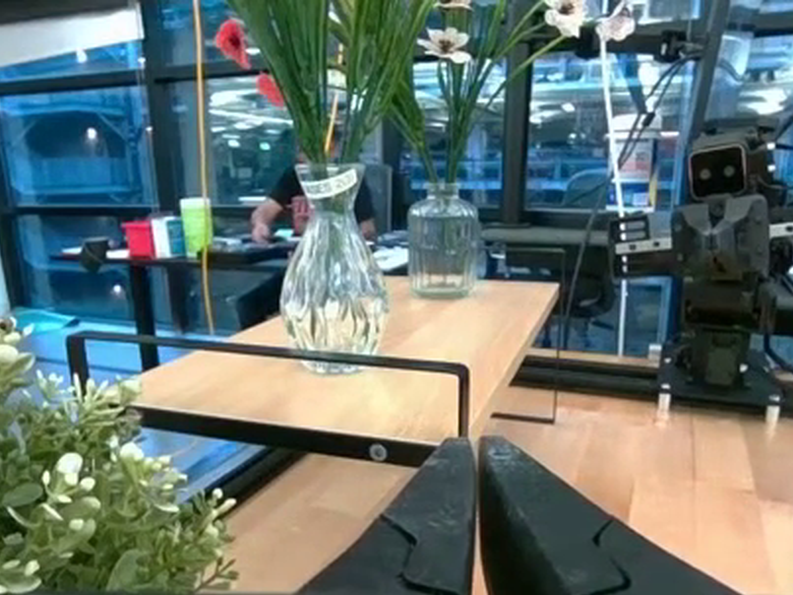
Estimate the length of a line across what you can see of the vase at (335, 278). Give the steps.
Real span: about 9.8 cm
Edge pixels: (335, 166), (335, 351)
Apparent span = 351 - 166 = 185 px
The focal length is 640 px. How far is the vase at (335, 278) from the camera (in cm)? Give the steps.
Depth = focal length * real span / apparent span = 640 * 9.8 / 185 = 33.9 cm
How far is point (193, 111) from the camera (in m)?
3.53
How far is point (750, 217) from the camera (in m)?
0.50
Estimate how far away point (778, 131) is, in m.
0.59
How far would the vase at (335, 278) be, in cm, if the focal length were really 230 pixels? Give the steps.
Depth = focal length * real span / apparent span = 230 * 9.8 / 185 = 12.2 cm
